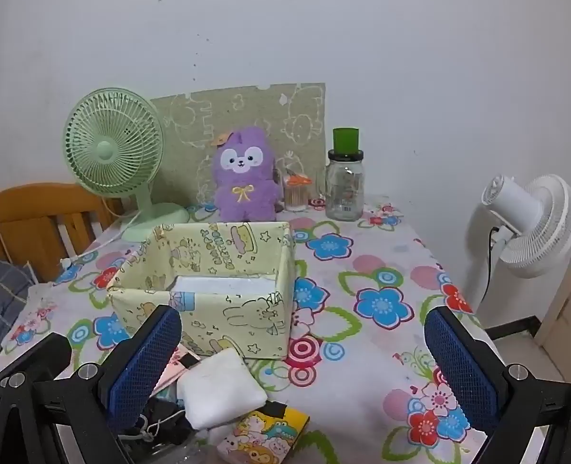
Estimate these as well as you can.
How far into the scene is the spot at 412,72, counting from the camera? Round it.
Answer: 57 centimetres
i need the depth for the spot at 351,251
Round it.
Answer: 50 centimetres
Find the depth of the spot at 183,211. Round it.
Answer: 66 centimetres
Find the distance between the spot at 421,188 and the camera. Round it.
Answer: 71 centimetres
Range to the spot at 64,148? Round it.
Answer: 44 centimetres
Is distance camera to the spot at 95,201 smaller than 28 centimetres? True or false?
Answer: False
